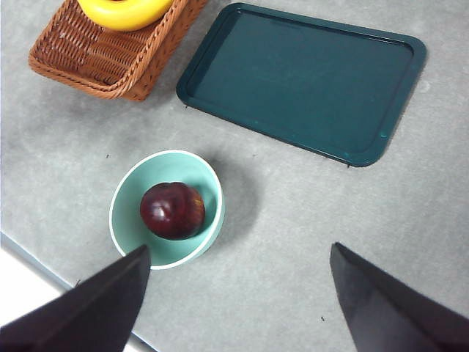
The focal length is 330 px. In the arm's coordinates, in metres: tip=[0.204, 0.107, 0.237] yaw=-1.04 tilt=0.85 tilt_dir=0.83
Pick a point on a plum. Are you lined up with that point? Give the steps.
Plum: pixel (172, 210)
Where the gripper would land if lowered vertically: (311, 299)
Gap right in the image ≈ -0.117 m
Gap up in the image ≈ 0.077 m
Image right, in the arm's axes = (cos(yaw), sin(yaw)) = (cos(-1.04), sin(-1.04)) = (0.506, -0.862)
Image up, in the arm's axes = (-sin(yaw), cos(yaw)) = (0.862, 0.506)
Move = gap right * image right + gap up * image up = -0.117 * (0.506, -0.862) + 0.077 * (0.862, 0.506) = (0.007, 0.140) m
Goal = tip + move = (0.204, 0.107) + (0.007, 0.140) = (0.211, 0.247) m
Distance to move = sqrt(0.007^2 + 0.140^2) = 0.140 m
Lined up (within 0.02 m)? 0.140 >= 0.02, so no
